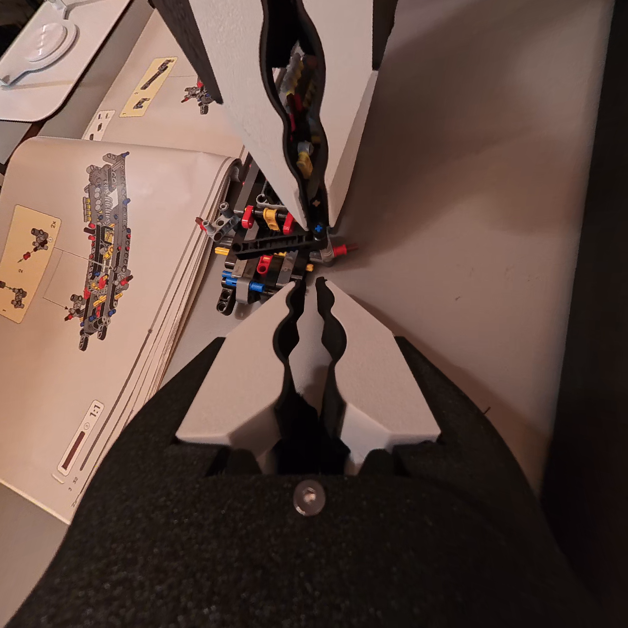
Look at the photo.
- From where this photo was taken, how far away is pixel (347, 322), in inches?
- That's 4.1 inches.
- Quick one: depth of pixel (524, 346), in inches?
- Pixel (524, 346) sits about 5.5 inches away.
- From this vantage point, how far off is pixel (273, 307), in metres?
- The camera is 0.112 metres from pixel (273, 307).
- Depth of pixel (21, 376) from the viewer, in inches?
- 7.8 inches from the camera.
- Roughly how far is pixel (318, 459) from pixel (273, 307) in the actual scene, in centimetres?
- ~9.0 centimetres
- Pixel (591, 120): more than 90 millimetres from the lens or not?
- yes
